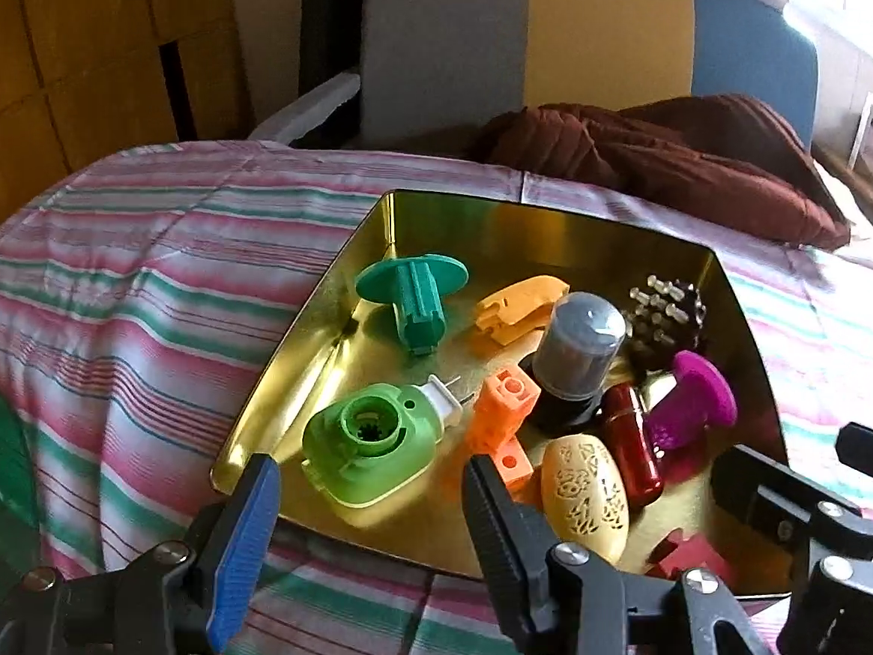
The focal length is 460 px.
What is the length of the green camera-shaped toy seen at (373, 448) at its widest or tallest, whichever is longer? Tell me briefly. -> About 7.1 cm.
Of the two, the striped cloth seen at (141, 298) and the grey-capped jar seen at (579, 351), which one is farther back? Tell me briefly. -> The striped cloth, by depth.
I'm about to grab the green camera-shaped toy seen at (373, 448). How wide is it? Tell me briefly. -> I'd estimate 5.0 cm.
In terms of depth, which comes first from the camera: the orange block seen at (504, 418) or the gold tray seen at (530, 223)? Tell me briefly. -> The nearer one is the orange block.
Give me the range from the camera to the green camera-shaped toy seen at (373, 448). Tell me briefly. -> It's 20.1 cm away.
